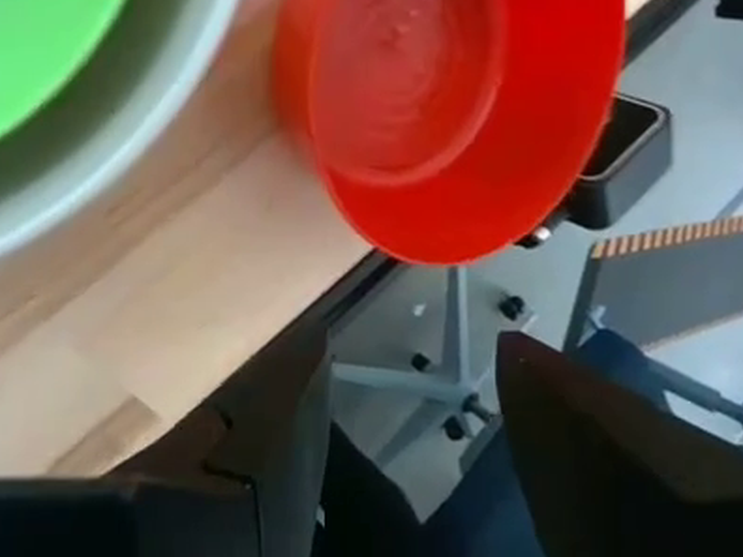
| the red bowl located at (449,74) lateral side | Right |
| the white bowl located at (36,225) lateral side | Left |
| up-down alignment to the white bowl located at (36,225), tool frame | Up by 25 mm |
